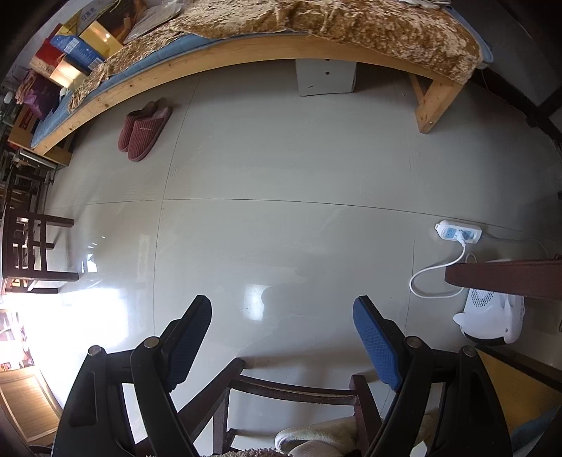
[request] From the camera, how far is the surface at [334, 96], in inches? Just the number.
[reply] 24
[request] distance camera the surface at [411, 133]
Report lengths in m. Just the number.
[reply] 0.56
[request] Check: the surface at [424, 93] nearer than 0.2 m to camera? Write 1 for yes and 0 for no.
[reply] 0
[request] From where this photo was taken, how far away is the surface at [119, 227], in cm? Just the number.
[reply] 69
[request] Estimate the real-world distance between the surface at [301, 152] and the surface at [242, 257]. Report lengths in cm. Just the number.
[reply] 35
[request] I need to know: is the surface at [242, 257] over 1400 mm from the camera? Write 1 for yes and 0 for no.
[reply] 0
